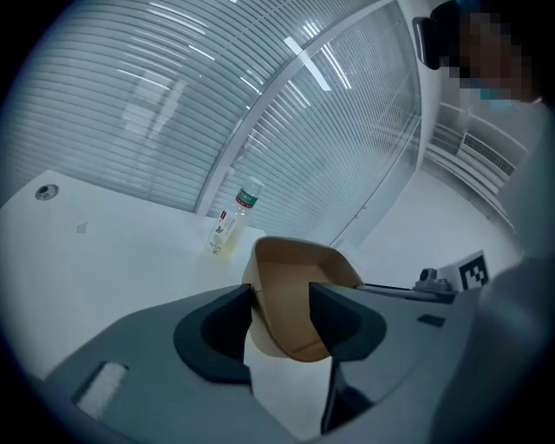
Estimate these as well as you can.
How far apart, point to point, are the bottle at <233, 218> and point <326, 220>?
71.9 centimeters

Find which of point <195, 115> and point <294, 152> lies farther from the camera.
Point <294, 152>

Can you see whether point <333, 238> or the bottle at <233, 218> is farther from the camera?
Point <333, 238>

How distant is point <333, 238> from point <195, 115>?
114.9 centimeters

